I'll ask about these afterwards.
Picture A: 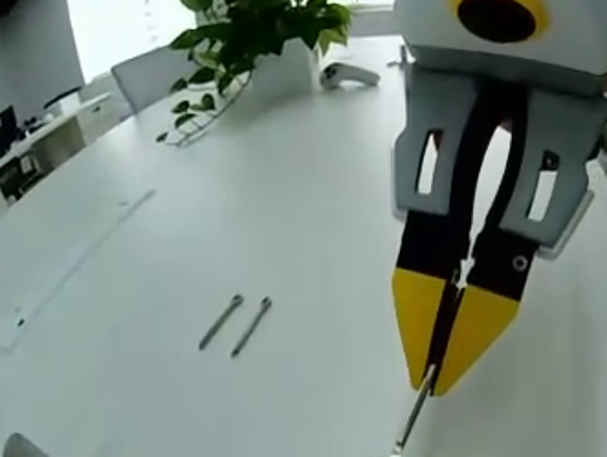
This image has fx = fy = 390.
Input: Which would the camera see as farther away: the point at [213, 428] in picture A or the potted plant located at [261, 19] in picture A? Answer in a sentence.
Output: In terms of distance to the camera, between the point at [213, 428] in picture A and the potted plant located at [261, 19] in picture A the larger belongs to the potted plant located at [261, 19] in picture A.
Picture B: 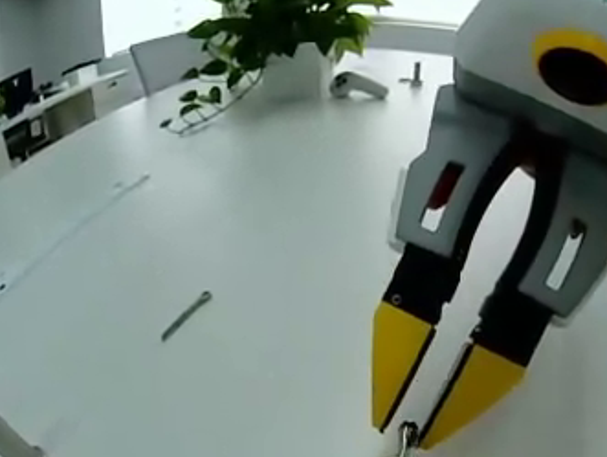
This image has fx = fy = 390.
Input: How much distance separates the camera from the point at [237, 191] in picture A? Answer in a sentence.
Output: From the lens, the point at [237, 191] in picture A is about 0.446 metres away.
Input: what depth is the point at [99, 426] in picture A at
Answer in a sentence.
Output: The point at [99, 426] in picture A lies at roughly 0.214 metres from the camera.
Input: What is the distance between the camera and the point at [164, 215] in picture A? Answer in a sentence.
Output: The photo places the point at [164, 215] in picture A at a depth of 0.443 metres.
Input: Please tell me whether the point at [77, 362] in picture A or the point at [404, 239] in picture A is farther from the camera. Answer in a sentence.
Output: Between the point at [77, 362] in picture A and the point at [404, 239] in picture A, the object deeper in the scene is the point at [77, 362] in picture A.
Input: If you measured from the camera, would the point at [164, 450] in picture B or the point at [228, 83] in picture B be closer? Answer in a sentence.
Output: Between the point at [228, 83] in picture B and the point at [164, 450] in picture B, the nearer to the camera turns out to be the point at [164, 450] in picture B.
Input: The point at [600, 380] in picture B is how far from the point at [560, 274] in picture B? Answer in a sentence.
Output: The point at [560, 274] in picture B and the point at [600, 380] in picture B sit about 0.143 metres from each other.
